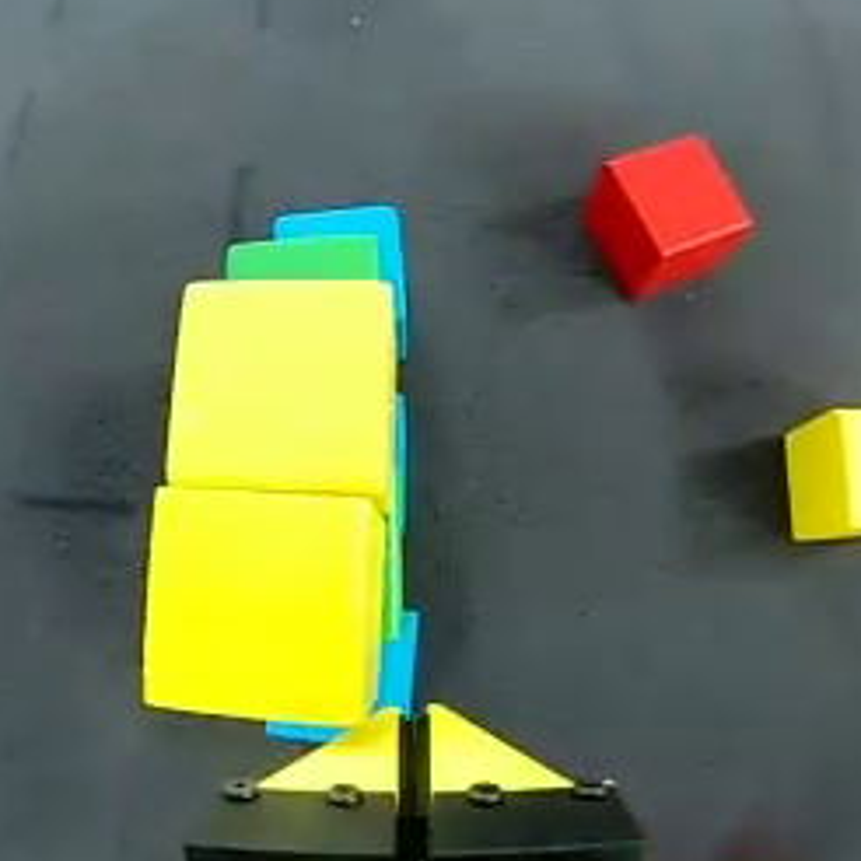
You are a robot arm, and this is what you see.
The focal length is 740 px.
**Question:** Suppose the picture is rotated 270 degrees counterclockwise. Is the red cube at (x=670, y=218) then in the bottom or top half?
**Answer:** Bottom

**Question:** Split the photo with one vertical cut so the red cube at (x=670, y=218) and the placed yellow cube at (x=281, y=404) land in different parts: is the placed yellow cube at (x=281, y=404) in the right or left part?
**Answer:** Left

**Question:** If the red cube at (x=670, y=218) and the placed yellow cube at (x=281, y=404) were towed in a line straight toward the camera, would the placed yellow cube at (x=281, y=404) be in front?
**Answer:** Yes

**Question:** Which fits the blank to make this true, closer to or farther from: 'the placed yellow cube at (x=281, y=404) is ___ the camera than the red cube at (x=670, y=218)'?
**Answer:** Closer to

